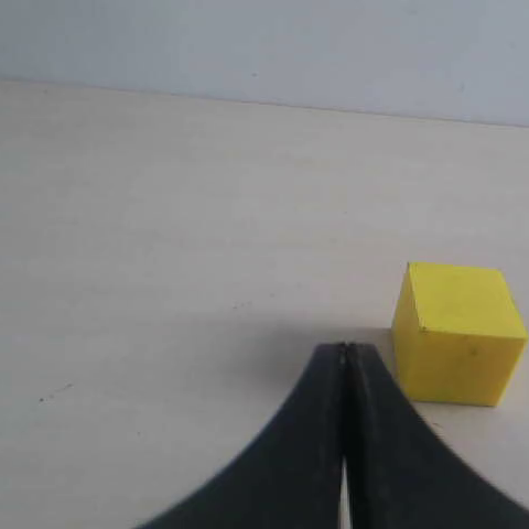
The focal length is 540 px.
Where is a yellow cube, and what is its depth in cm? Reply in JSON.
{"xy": [457, 332], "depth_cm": 29.4}
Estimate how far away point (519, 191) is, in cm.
55.8
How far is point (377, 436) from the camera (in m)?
0.080
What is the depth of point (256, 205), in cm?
48.8
